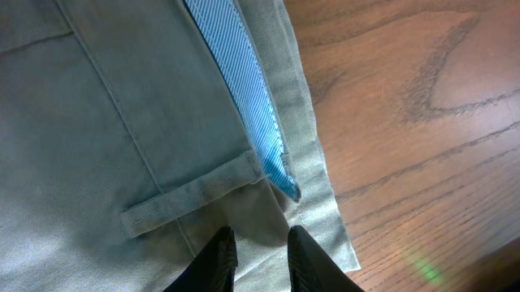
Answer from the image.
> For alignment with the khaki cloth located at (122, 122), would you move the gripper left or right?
Hmm, left.
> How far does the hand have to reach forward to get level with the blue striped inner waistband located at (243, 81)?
Close to 33 mm.
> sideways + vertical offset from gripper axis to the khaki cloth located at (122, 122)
The sideways and vertical offset from the gripper's axis to the khaki cloth located at (122, 122) is 50 mm to the left and 38 mm up.
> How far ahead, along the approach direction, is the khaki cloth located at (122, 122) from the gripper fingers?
The khaki cloth located at (122, 122) is 18 mm ahead.
